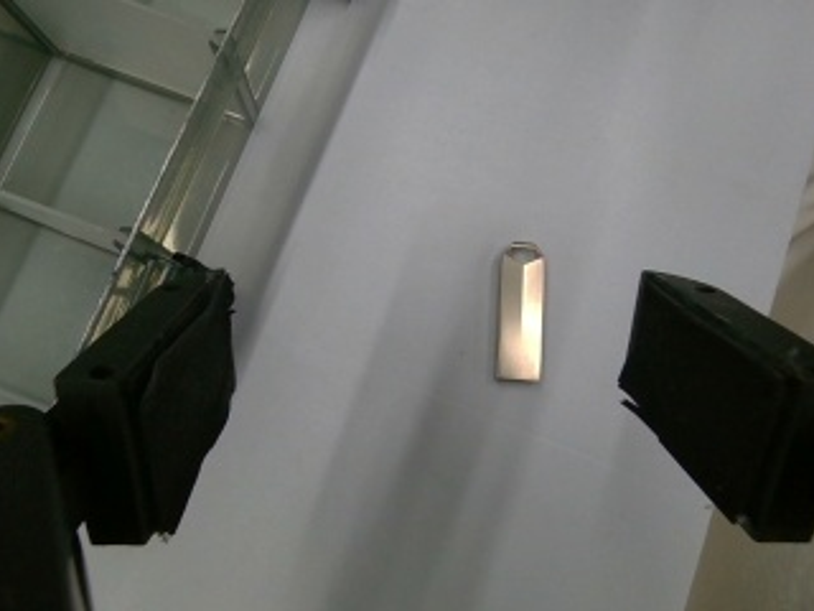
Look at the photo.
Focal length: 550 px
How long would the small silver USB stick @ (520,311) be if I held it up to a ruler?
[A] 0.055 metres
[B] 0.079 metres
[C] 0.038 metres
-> C
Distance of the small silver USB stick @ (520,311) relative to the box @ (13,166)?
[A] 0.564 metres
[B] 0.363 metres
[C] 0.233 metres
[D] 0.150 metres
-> D
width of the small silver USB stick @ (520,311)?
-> 0.013 metres
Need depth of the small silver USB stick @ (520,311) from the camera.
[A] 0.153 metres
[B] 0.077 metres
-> A
